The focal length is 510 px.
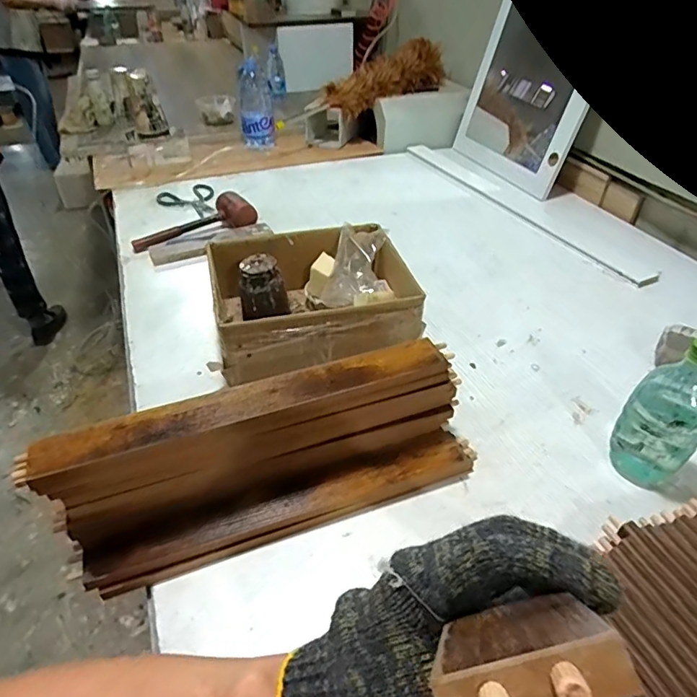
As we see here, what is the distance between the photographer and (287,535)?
599 millimetres

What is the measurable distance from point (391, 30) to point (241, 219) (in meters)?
1.443

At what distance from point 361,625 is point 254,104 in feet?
5.099

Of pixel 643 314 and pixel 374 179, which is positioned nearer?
pixel 643 314

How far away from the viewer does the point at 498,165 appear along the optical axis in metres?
1.462

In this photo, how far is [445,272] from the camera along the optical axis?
1.059m

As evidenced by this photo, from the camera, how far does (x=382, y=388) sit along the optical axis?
0.599 meters

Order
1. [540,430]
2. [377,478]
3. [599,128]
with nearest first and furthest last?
[377,478] → [540,430] → [599,128]

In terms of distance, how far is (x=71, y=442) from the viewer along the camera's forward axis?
1.674ft

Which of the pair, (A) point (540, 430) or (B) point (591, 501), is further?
(A) point (540, 430)

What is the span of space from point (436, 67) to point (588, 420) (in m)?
1.366

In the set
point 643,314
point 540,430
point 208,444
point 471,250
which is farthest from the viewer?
point 471,250

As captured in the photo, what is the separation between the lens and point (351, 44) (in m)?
2.149

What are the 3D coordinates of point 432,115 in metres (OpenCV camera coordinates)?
(0.267, -0.741, 1.610)

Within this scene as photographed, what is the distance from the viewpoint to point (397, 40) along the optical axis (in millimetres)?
2147

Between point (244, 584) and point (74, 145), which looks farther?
point (74, 145)

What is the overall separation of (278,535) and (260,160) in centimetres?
122.3

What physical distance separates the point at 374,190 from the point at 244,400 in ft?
3.048

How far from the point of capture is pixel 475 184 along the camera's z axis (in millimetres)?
1410

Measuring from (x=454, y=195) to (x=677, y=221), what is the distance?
529mm

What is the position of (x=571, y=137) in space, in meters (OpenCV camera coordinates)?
(0.560, -0.530, 1.274)

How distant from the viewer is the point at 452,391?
640mm

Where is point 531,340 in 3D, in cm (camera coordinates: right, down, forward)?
(32.1, -1.5, 88.9)
